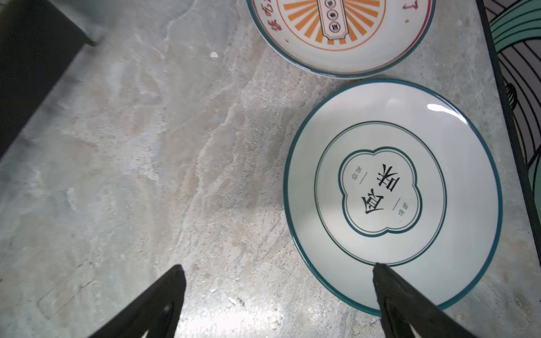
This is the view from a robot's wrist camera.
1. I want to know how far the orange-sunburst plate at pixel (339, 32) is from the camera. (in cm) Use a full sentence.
Seen from the camera, the orange-sunburst plate at pixel (339, 32) lies at a depth of 20.9 centimetres.
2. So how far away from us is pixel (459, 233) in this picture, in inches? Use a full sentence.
The camera sees pixel (459, 233) at a depth of 7.1 inches.
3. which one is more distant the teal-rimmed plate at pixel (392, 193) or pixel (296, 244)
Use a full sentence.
Of the teal-rimmed plate at pixel (392, 193) and pixel (296, 244), the camera is farther from the teal-rimmed plate at pixel (392, 193).
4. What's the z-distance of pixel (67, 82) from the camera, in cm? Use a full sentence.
Seen from the camera, pixel (67, 82) lies at a depth of 19.4 centimetres.
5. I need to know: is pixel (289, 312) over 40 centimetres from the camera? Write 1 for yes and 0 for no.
0
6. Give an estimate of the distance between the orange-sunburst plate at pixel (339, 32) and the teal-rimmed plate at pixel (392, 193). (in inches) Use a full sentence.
The vector from the orange-sunburst plate at pixel (339, 32) to the teal-rimmed plate at pixel (392, 193) has a length of 6.7 inches.
